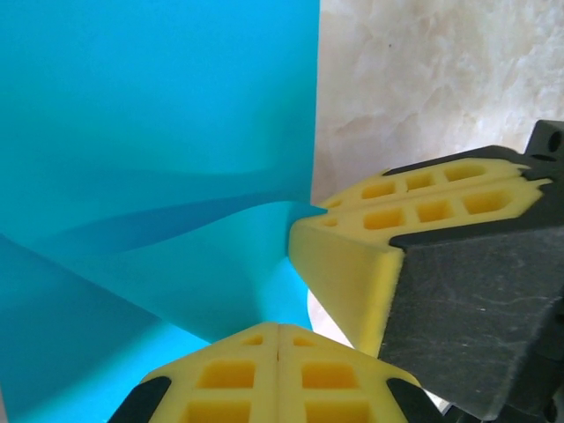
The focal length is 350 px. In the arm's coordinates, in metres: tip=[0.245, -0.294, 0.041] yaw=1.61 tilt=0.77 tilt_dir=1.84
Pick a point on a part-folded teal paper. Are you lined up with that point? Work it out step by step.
Part-folded teal paper: at (157, 118)
Where the gripper would land, going straight down: (228, 306)
Offset right in the picture ≈ -0.016 m
Offset up in the picture ≈ 0.059 m
Picture right, in the arm's axes = (cos(yaw), sin(yaw)) = (cos(1.61), sin(1.61)) = (-0.039, 0.999)
Picture up, in the arm's axes = (-sin(yaw), cos(yaw)) = (-0.999, -0.039)
Move = offset right × picture right + offset up × picture up = -0.016 × (-0.039, 0.999) + 0.059 × (-0.999, -0.039) = (-0.058, -0.018) m
New position = tip + move = (0.245, -0.294) + (-0.058, -0.018) = (0.187, -0.312) m
Length of the move = √((-0.058)² + (-0.018)²) = 0.061 m
Lined up (within 0.02 m)? 0.061 ≥ 0.02, so no
